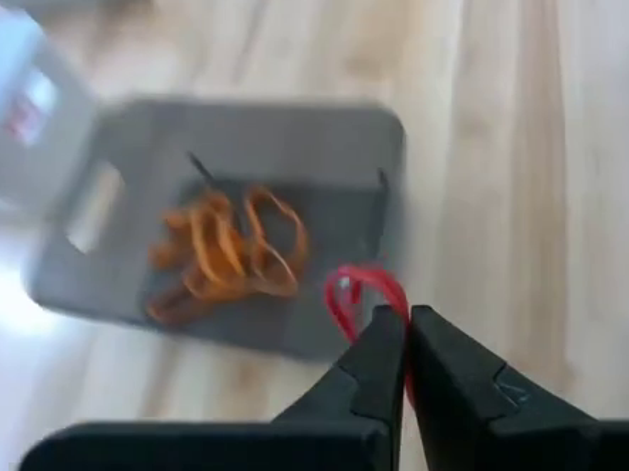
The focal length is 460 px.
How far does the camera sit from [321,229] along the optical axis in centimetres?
31.7

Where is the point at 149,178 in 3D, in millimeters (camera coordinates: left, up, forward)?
(115, 41, 341)

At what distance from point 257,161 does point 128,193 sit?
0.296 ft

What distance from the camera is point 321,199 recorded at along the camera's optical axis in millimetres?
326

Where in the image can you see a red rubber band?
[364,292]

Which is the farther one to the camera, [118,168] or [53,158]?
[53,158]

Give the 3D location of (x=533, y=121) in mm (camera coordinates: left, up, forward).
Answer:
(-151, 79, 304)

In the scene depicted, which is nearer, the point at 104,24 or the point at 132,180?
the point at 132,180

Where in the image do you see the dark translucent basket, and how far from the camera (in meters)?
(226, 213), 0.332 meters

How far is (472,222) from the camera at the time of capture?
289 millimetres

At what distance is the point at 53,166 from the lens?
38.6 cm

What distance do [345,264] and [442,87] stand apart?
0.154m

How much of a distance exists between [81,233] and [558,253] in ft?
0.953

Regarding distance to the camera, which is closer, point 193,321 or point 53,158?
point 193,321

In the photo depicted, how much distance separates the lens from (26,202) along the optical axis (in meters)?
0.378

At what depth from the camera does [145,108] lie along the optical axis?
0.302 m

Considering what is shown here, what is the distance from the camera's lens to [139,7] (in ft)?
1.560

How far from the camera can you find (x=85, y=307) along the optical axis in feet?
0.924

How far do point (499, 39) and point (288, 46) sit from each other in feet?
0.565
